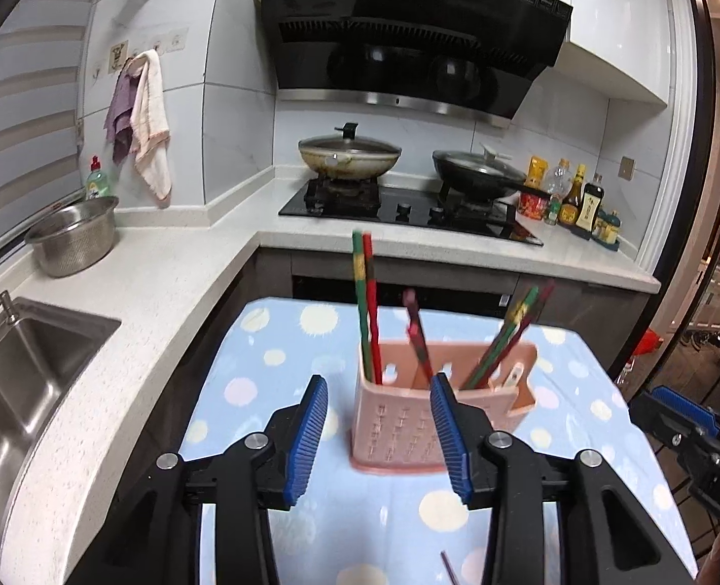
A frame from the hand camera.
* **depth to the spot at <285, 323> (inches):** 19.5
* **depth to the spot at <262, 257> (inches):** 29.1
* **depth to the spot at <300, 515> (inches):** 9.8
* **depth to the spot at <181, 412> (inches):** 15.4
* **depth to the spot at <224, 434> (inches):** 12.4
